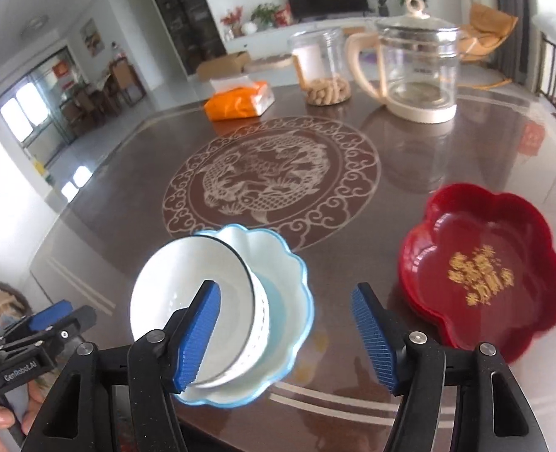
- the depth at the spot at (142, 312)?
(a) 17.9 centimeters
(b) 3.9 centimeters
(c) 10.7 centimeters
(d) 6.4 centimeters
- a
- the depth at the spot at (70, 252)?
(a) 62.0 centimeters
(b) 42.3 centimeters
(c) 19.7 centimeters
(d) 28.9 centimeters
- b
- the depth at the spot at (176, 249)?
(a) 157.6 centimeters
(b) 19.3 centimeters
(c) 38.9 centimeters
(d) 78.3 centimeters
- b
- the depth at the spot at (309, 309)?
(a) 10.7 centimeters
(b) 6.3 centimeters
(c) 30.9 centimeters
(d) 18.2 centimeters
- d
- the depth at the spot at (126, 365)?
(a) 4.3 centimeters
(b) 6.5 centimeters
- b
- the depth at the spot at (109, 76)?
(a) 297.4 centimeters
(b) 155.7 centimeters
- a
